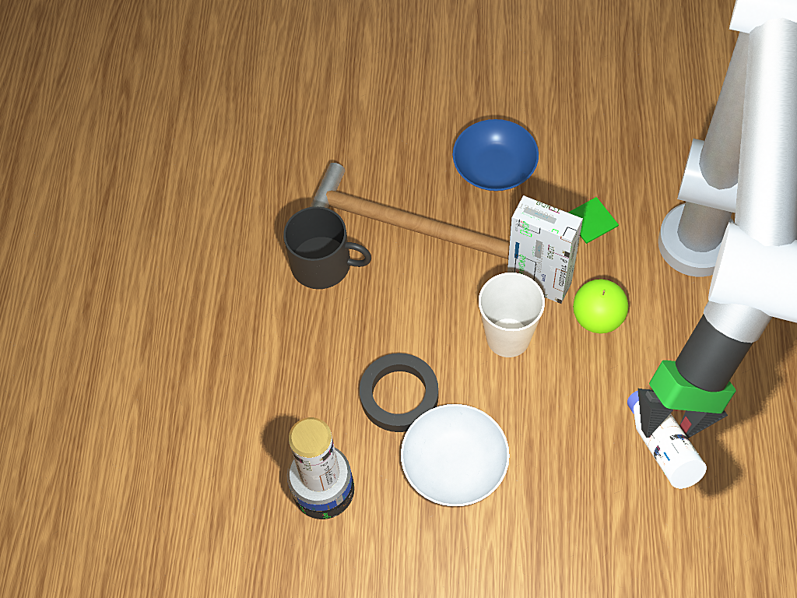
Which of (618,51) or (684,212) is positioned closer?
(684,212)

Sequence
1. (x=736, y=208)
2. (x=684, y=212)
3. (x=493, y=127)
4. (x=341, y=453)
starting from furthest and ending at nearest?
1. (x=493, y=127)
2. (x=684, y=212)
3. (x=341, y=453)
4. (x=736, y=208)

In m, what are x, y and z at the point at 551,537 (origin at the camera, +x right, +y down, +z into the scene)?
(0.205, 0.319, 1.681)

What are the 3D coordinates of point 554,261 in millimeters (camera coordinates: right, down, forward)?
(217, -53, 1748)

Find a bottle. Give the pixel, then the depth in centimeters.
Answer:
[671, 449], 141.2 centimeters

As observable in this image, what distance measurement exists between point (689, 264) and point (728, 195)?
0.17 metres

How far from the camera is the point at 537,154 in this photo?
1.93 m

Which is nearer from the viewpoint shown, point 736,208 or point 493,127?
point 736,208

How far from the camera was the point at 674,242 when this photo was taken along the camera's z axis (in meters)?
1.84

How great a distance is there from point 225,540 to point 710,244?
806 millimetres

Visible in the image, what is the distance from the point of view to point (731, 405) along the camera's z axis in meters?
1.76

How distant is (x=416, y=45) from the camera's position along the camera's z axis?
2.08 meters

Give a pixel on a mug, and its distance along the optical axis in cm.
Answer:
(318, 242), 190.4 cm

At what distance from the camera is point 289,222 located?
1.83 m

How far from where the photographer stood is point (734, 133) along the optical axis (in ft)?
5.05

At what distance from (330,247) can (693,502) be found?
25.42 inches

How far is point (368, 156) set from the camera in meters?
1.98

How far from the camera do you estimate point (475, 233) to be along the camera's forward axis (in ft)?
6.16

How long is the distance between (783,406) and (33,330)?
1.09 metres
